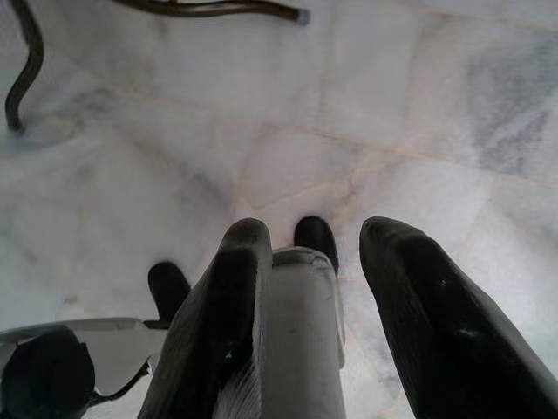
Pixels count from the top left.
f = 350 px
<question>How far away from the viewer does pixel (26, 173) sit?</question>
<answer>About 75.1 centimeters.</answer>
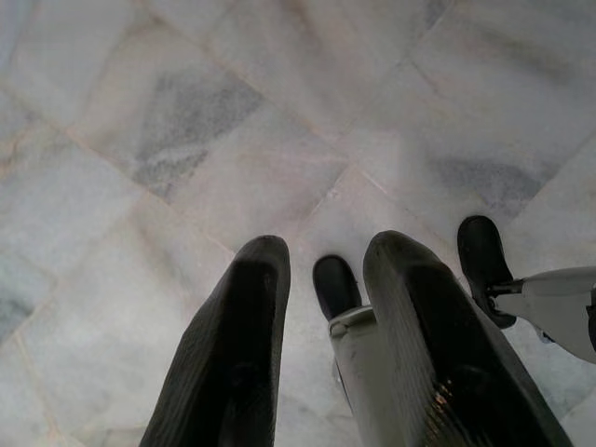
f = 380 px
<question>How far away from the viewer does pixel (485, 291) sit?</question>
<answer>About 60.2 centimeters.</answer>
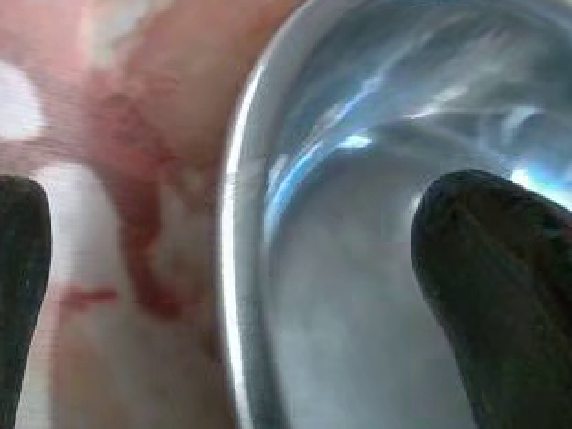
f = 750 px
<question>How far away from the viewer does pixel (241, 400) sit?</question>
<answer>About 11.5 centimeters.</answer>
